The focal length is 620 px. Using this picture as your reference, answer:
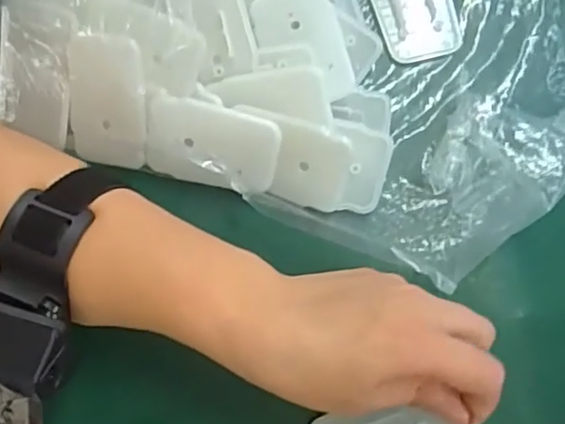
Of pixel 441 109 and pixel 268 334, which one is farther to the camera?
pixel 441 109

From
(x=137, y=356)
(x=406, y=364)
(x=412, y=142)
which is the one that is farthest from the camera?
(x=412, y=142)

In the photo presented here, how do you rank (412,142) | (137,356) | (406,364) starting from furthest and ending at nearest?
(412,142) > (137,356) > (406,364)

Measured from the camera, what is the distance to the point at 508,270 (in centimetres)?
32.5

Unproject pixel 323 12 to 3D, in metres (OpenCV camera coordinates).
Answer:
(0.022, -0.109, 0.344)

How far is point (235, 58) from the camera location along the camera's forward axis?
329 mm

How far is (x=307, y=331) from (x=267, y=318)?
1.7cm

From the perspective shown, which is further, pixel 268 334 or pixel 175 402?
pixel 175 402

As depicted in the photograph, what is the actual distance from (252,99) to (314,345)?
0.441ft

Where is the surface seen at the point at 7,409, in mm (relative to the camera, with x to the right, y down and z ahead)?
(-162, 116, 352)

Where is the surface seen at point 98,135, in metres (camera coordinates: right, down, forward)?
(-0.100, -0.041, 0.332)

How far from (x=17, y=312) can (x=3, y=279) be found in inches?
0.71

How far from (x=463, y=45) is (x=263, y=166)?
0.14 meters

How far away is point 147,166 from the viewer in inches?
13.04

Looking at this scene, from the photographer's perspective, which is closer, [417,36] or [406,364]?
[406,364]

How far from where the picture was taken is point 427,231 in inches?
12.72

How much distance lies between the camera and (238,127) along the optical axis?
1.039ft

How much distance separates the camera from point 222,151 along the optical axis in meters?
0.32

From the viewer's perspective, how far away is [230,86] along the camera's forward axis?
0.33 metres

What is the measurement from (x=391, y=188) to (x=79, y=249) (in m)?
0.17

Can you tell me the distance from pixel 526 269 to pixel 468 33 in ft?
0.45

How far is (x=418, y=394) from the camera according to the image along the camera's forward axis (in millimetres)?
278

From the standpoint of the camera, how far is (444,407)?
0.28 metres
